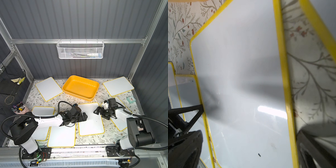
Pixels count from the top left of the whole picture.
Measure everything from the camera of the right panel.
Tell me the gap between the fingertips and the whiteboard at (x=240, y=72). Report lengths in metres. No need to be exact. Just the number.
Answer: 0.08
